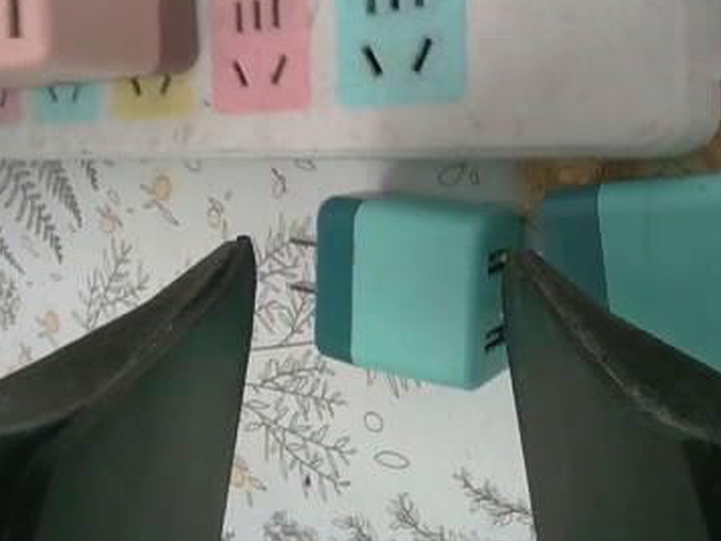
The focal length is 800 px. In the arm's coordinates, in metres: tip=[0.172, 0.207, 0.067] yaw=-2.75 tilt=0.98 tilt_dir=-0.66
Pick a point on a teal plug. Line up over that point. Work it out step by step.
Teal plug: at (414, 292)
Spot straight below the gripper: (463, 246)
Offset right in the picture ~ -0.012 m
Offset up in the picture ~ -0.011 m
Picture right, in the arm's axes = (cos(yaw), sin(yaw)) = (cos(-2.75), sin(-2.75)) = (-0.924, -0.382)
Picture up, in the arm's axes = (-sin(yaw), cos(yaw)) = (0.382, -0.924)
Move = offset right * picture right + offset up * picture up = -0.012 * (-0.924, -0.382) + (-0.011) * (0.382, -0.924) = (0.007, 0.015) m
Target = tip + move = (0.172, 0.207) + (0.007, 0.015) = (0.179, 0.222) m
Distance to move = sqrt(0.007**2 + 0.015**2) = 0.017 m
Lined up before moving (within 0.02 m)? 0.017 < 0.02, so yes
